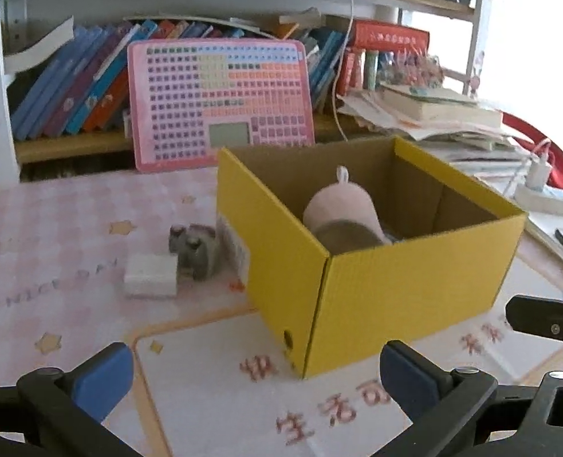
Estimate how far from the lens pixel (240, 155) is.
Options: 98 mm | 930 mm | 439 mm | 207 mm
439 mm

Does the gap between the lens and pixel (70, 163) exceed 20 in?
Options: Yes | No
Yes

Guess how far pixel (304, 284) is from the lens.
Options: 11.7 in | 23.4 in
11.7 in

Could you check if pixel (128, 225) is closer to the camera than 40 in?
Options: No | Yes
Yes

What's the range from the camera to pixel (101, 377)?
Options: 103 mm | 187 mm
103 mm

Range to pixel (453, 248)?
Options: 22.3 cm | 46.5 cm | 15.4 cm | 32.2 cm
32.2 cm

